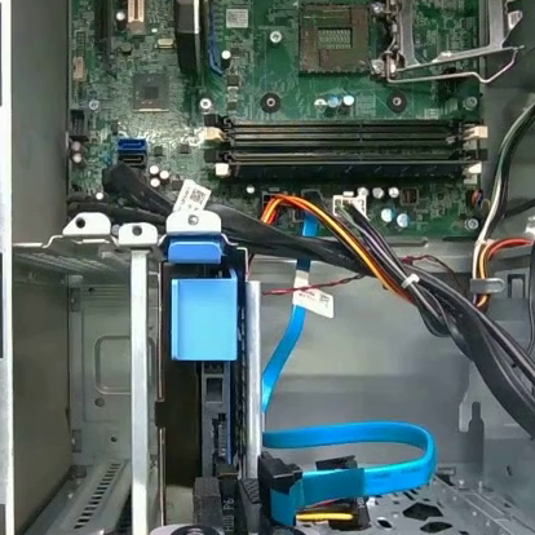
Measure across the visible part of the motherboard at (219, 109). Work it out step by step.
Real size ≈ 24.2 cm
Edge pixels: (72, 107), (480, 115)
Apparent size = √((480 − 72)² + (115 − 107)²) = 408 px
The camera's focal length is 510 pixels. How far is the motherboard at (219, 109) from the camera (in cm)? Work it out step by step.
Depth = focal length × real size / apparent size = 510 × 24.2 / 408 = 30.2 cm
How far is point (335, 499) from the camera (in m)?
0.165
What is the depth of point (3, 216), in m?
0.154
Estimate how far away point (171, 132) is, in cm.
30.3
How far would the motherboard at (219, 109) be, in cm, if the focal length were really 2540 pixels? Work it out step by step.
Depth = focal length × real size / apparent size = 2540 × 24.2 / 408 = 150.7 cm
